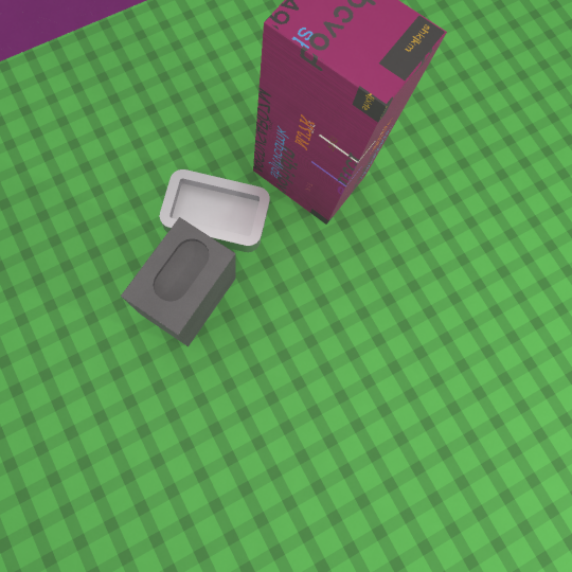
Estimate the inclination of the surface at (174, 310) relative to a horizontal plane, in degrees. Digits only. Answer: 0
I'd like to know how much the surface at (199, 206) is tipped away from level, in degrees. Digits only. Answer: 0
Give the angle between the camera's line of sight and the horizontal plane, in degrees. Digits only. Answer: 76
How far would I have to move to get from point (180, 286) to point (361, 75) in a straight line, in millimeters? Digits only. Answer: 177
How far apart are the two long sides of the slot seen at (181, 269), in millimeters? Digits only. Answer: 24
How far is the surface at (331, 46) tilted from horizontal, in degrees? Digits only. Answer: 0
